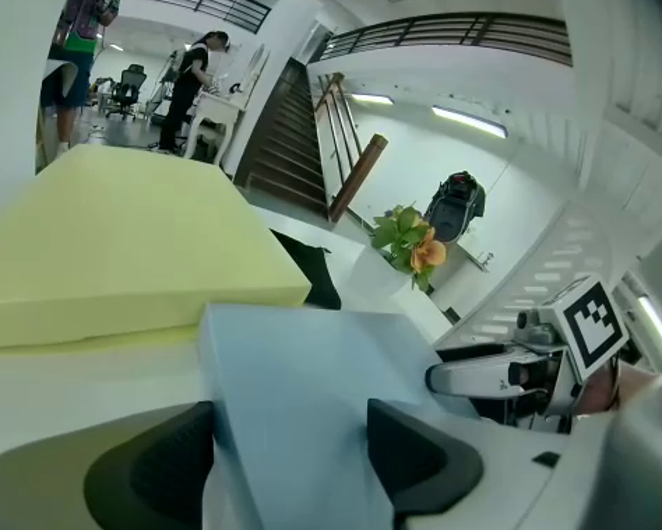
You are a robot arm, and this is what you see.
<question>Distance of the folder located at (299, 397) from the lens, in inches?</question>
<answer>Approx. 3.4 inches</answer>
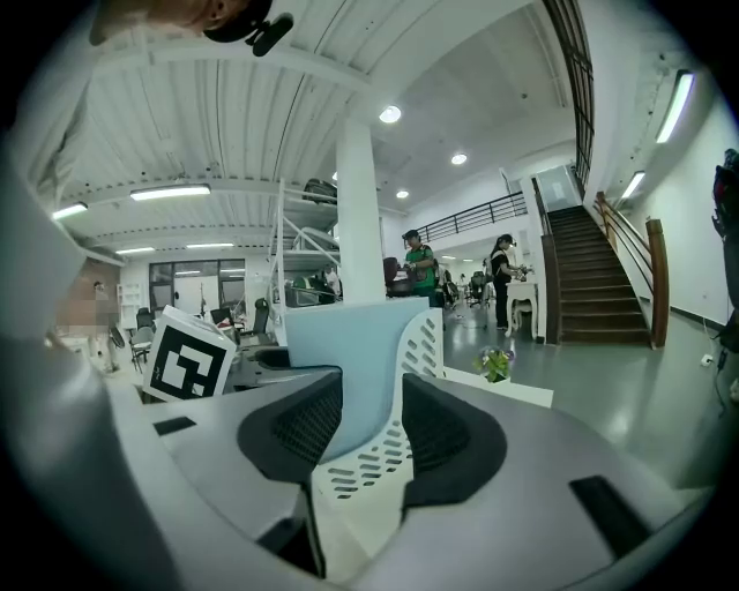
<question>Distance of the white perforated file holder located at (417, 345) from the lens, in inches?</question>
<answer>Approx. 10.9 inches</answer>
